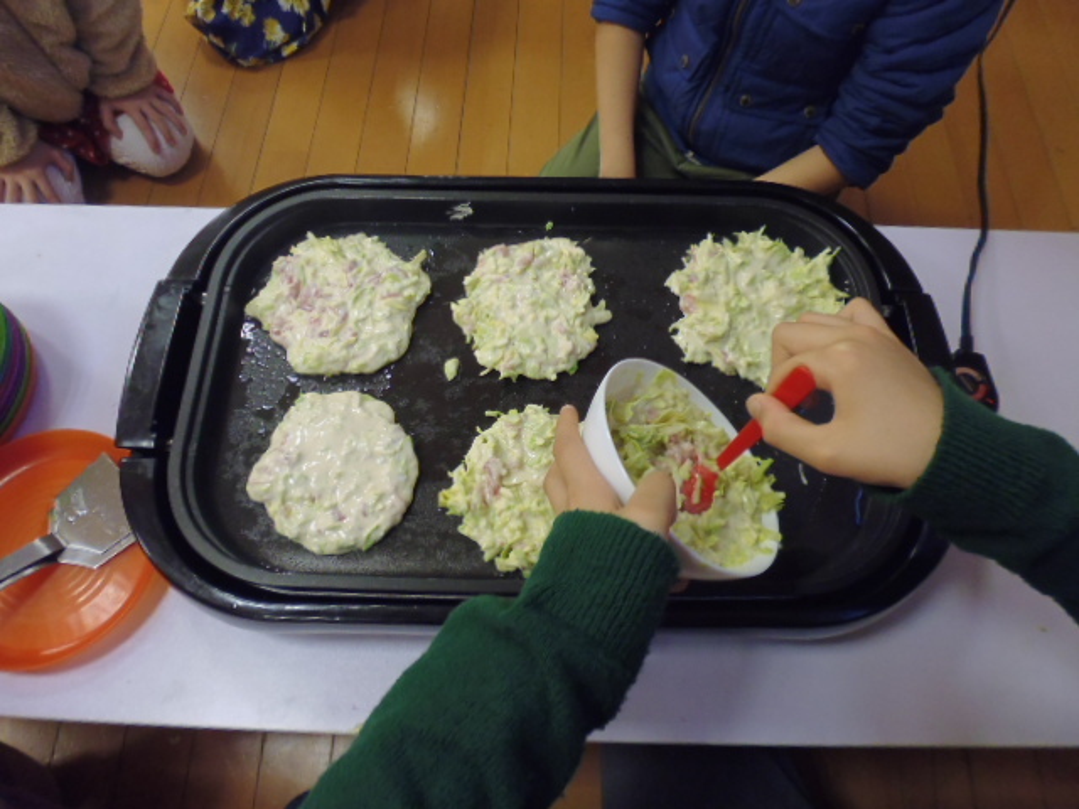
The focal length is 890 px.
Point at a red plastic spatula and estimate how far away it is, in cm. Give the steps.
Pixel: (742, 442)
Endpoints: (683, 509), (810, 371)
Size in the image = sqrt((810 - 683)**2 + (509 - 371)**2) = 188 px
Real size ~ 10.8 cm
Distance = focal length * real size / size in the image = 890 * 10.8 / 188 = 51.1 cm
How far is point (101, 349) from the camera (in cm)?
62.2
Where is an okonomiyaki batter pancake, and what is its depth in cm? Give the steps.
Pixel: (341, 304)
Endpoints: (248, 314), (430, 289)
Size in the image = sqrt((430 - 248)**2 + (314 - 289)**2) = 184 px
Real size ~ 13.1 cm
Distance = focal length * real size / size in the image = 890 * 13.1 / 184 = 63.4 cm
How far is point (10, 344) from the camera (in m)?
0.572
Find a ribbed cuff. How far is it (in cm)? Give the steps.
Pixel: (604, 580)
Endpoints: (545, 545), (661, 616)
Size in the image = sqrt((661 - 545)**2 + (616 - 545)**2) = 136 px
Real size ~ 6.5 cm
Distance = focal length * real size / size in the image = 890 * 6.5 / 136 = 42.5 cm
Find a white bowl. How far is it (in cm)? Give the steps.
Pixel: (624, 484)
Endpoints: (604, 376), (735, 577)
Size in the image = sqrt((735 - 604)**2 + (577 - 376)**2) = 240 px
Real size ~ 13.6 cm
Distance = focal length * real size / size in the image = 890 * 13.6 / 240 = 50.4 cm
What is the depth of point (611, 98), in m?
0.752
